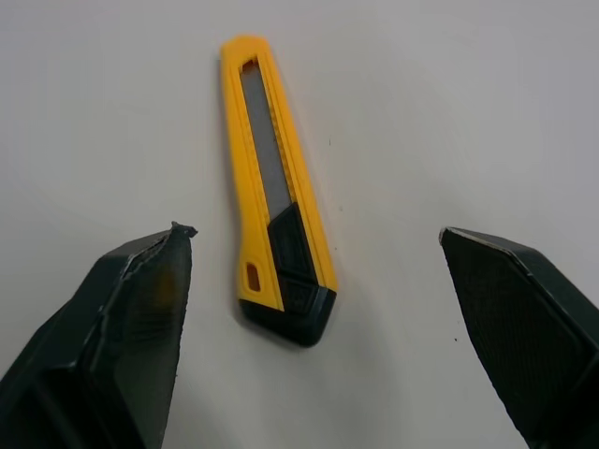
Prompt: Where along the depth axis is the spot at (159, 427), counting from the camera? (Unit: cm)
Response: 7.1 cm.

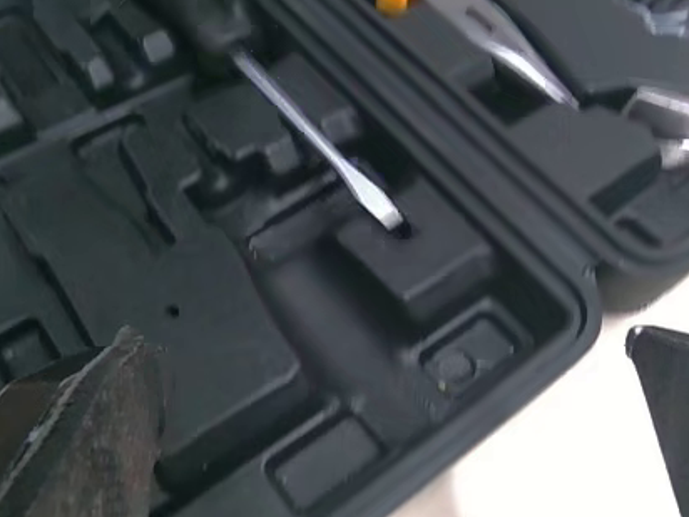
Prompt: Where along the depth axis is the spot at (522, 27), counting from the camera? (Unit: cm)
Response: 21.7 cm.

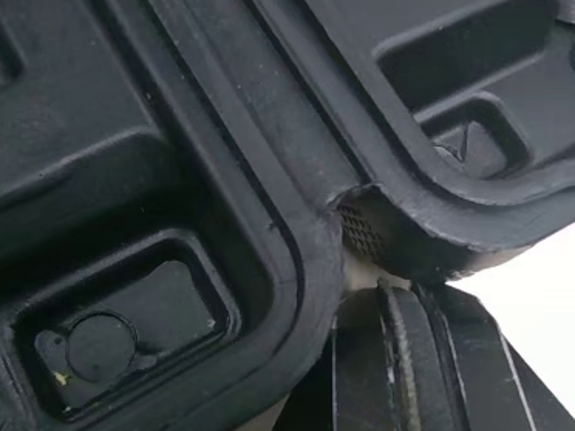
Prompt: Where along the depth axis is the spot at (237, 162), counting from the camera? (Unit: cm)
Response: 8.0 cm.

